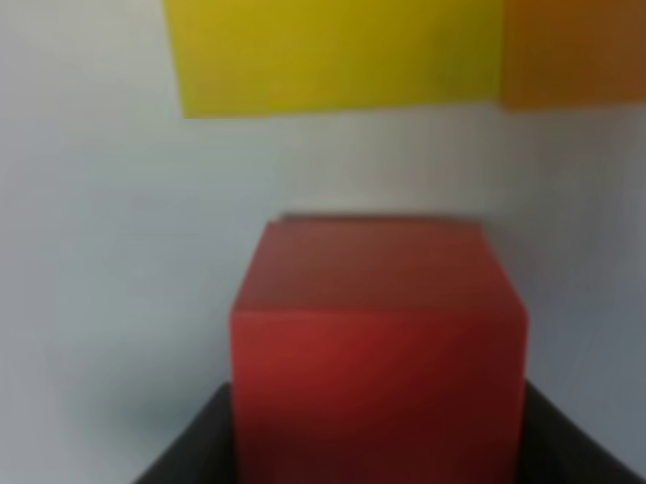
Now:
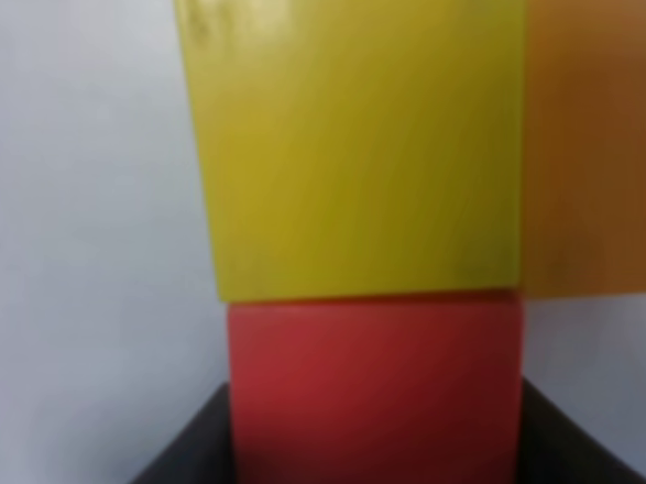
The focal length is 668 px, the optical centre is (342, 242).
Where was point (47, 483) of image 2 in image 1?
[20, 288]
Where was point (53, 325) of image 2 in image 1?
[20, 113]
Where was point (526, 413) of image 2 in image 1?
on the gripper
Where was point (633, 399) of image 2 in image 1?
[636, 219]
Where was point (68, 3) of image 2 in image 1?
out of view
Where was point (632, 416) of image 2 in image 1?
[633, 237]
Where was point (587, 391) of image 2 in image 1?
[587, 208]
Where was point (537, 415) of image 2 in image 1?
on the gripper
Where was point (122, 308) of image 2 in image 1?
[93, 97]
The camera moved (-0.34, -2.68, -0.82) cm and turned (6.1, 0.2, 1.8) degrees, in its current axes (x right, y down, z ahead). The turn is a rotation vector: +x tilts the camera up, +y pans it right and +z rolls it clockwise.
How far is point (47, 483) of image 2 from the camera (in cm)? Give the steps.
Same point in image 1: (20, 288)
Lens distortion: small
With the camera's turn undone = (20, 288) rotated by (-6.1, -0.2, -1.8) degrees = (15, 371)
Parallax in y = 371 − 483 = -112 px
Pixels from centre = 371 − 242 = 129 px
Depth = (focal length × move down − pixels from centre × move ahead) / parallax = (668 × (-2.68) − 129 × (-0.82)) / (-112) = (-1790.24 − (-105.78)) / (-112) = -1684.46 / (-112) = 15.0 cm
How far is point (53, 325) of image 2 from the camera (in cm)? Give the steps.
Same point in image 1: (20, 113)
Lens distortion: small
With the camera's turn undone = (20, 113) rotated by (-6.1, -0.2, -1.8) degrees = (19, 195)
Parallax in y = 195 − 325 = -130 px
Pixels from centre = 195 − 242 = -47 px
Depth = (focal length × move down − pixels from centre × move ahead) / parallax = (668 × (-2.68) − (-47) × (-0.82)) / (-130) = (-1790.24 − 38.54) / (-130) = -1828.78 / (-130) = 14.1 cm
